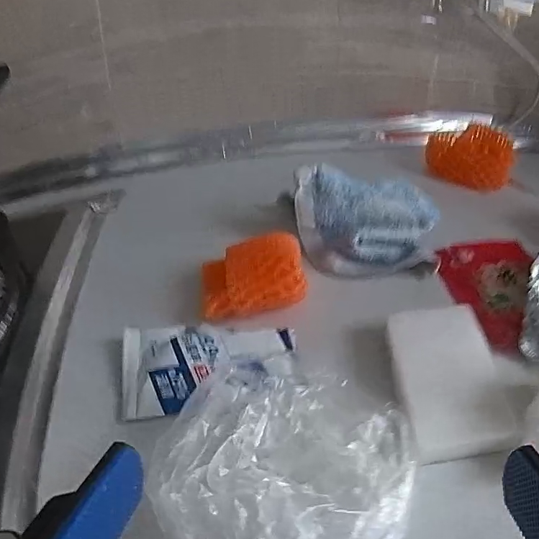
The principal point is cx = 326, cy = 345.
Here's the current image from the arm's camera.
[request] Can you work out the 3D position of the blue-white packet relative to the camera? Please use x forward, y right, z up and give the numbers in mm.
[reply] (260, -82, -21)
